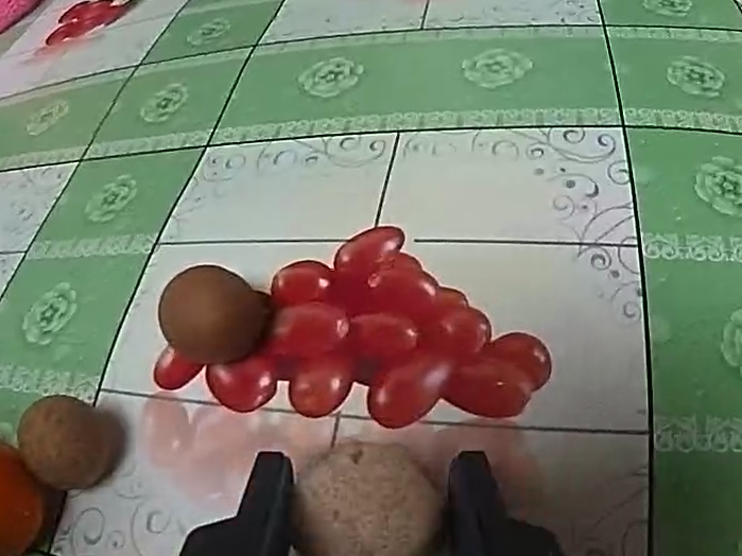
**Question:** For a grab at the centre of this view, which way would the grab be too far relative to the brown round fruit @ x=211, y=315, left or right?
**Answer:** right

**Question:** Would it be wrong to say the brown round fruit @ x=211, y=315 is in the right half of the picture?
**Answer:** yes

